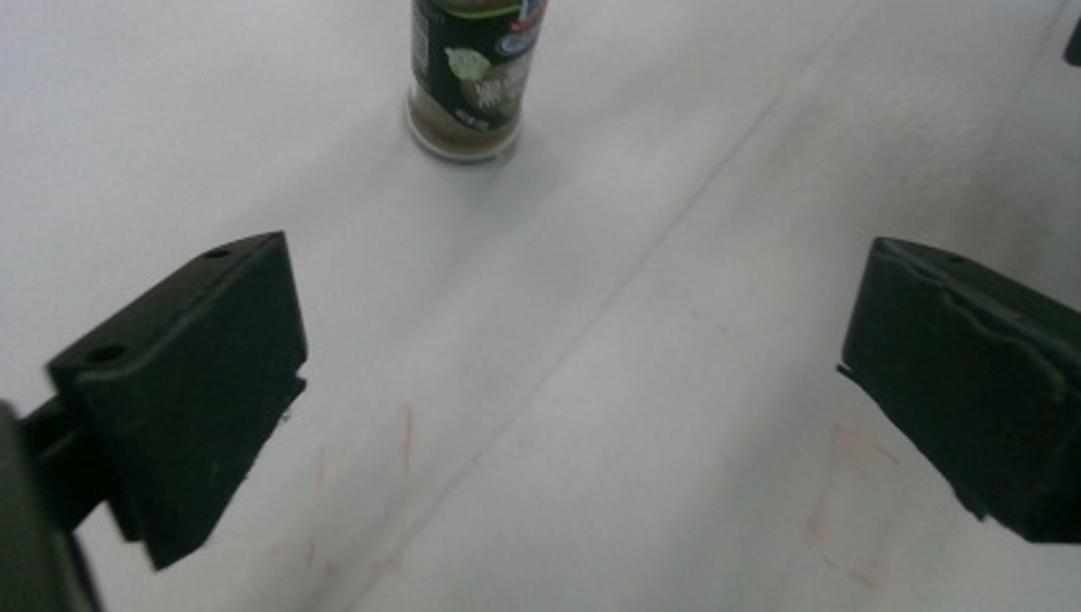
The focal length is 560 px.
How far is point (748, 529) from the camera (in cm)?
16.5
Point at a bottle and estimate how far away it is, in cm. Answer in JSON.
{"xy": [475, 34], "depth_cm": 14.6}
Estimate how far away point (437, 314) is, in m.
0.17
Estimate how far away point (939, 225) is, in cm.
23.5
